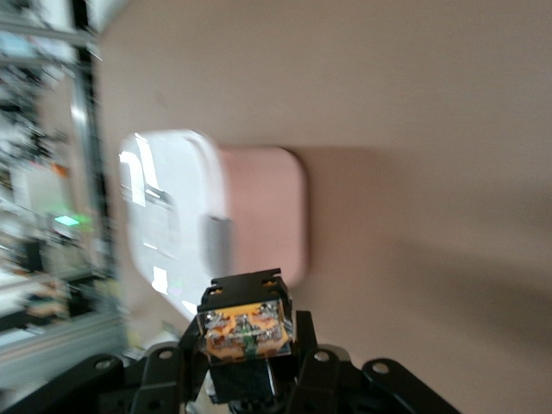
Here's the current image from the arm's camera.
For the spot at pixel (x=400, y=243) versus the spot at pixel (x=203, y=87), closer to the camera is the spot at pixel (x=400, y=243).
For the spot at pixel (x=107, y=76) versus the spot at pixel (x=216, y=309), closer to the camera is the spot at pixel (x=216, y=309).
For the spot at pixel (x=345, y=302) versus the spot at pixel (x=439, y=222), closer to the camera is the spot at pixel (x=439, y=222).
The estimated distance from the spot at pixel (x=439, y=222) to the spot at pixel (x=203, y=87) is 49.3 centimeters.
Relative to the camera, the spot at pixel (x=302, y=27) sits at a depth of 40.7 centimeters.
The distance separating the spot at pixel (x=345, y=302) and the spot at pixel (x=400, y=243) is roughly 11.4 centimeters.
